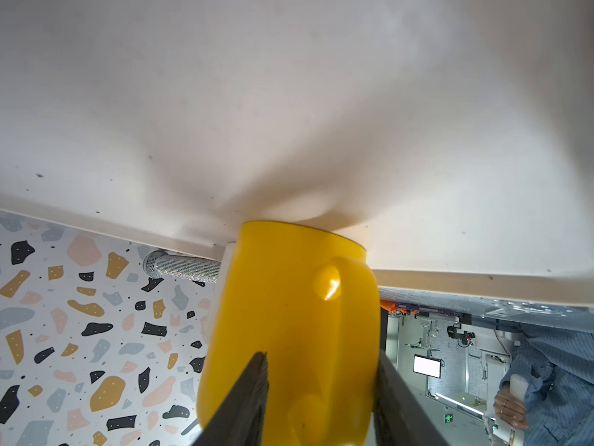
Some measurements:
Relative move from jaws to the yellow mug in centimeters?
Travel 0.2 centimeters to the right, 0.2 centimeters down and 1.4 centimeters back.
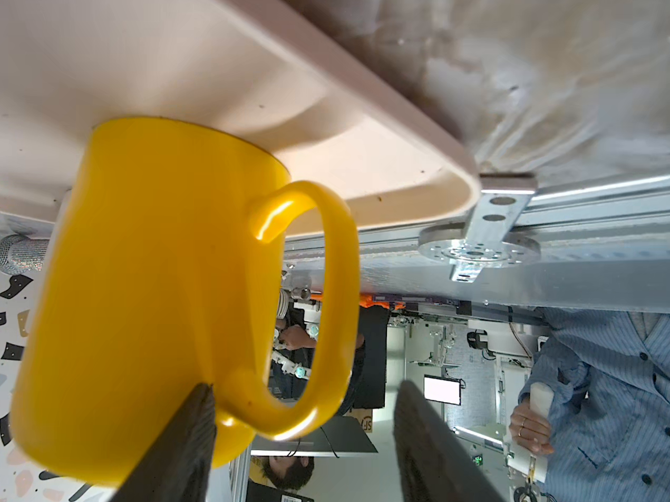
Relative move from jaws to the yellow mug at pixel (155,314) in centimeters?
Travel 4.0 centimeters to the left, 1.7 centimeters up and 1.3 centimeters forward.
